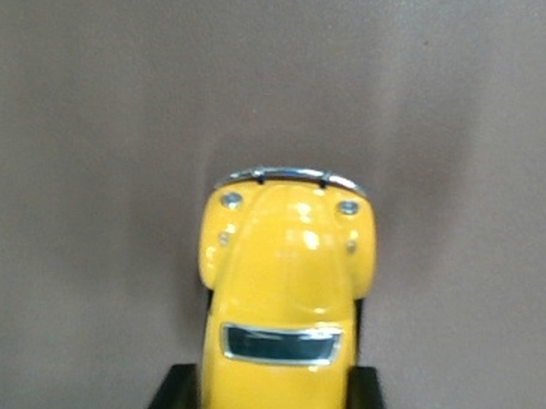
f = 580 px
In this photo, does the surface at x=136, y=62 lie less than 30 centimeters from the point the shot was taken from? Yes
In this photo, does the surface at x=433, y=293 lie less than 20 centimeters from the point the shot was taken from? Yes
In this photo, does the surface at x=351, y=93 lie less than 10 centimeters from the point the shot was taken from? No
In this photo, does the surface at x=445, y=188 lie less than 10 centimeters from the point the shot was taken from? No
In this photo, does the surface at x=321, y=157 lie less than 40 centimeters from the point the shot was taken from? Yes
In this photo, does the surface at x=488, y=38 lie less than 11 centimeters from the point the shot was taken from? No
